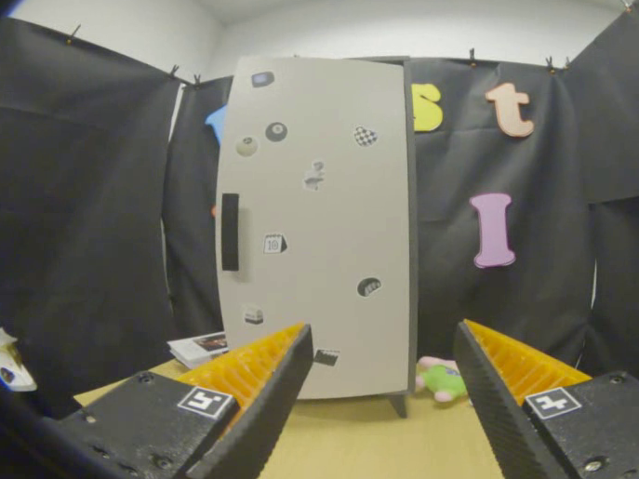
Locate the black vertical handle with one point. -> (x=231, y=231)
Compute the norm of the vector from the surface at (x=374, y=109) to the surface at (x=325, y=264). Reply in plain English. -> ~15 inches
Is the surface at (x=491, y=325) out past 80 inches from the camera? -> no
